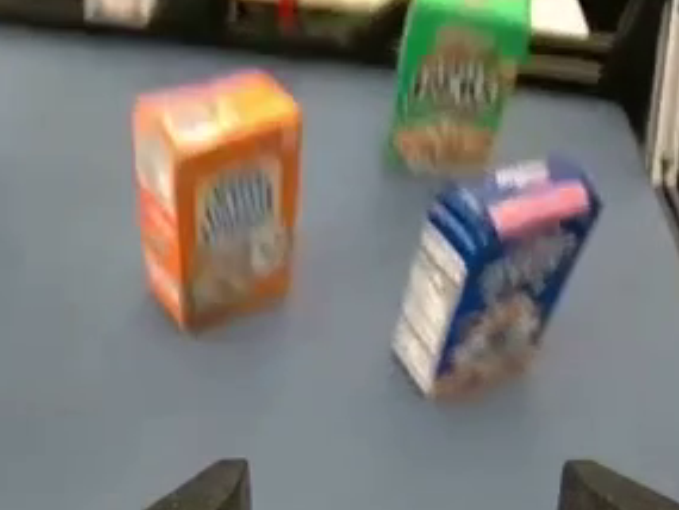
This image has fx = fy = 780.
Prompt: Which way should the camera turn, right or left, for the green cereal box near (470, 15) to still be visible after whatever is at the centre of the current view has left the frame?
Response: right

Prompt: If the green cereal box near (470, 15) were knocked straight sideways toward the farther of the photo's left and right edges, which edge would it head for, right or left?
Response: left

